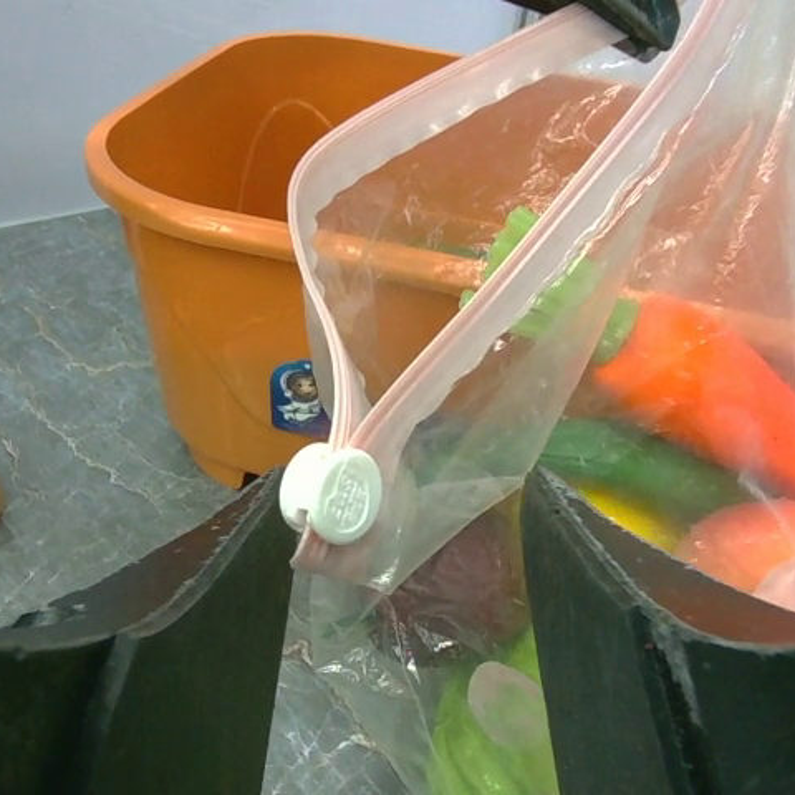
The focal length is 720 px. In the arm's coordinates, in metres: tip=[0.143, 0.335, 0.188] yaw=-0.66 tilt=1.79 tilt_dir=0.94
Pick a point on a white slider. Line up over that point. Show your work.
White slider: pixel (330, 492)
Going straight down, the gripper lands at: (407, 480)
Offset right in the image: about -0.015 m
Offset up in the image: about -0.023 m
Image right, in the arm's axes = (cos(yaw), sin(yaw)) = (cos(-0.66), sin(-0.66)) = (0.790, -0.613)
Image up, in the arm's axes = (-sin(yaw), cos(yaw)) = (0.613, 0.790)
Move = offset right * image right + offset up * image up = -0.015 * (0.790, -0.613) + (-0.023) * (0.613, 0.790) = (-0.026, -0.009) m
New position = tip + move = (0.143, 0.335) + (-0.026, -0.009) = (0.117, 0.326) m
Distance to move = sqrt((-0.026)^2 + (-0.009)^2) = 0.028 m
Lined up before moving (within 0.02 m)? 0.028 >= 0.02, so no
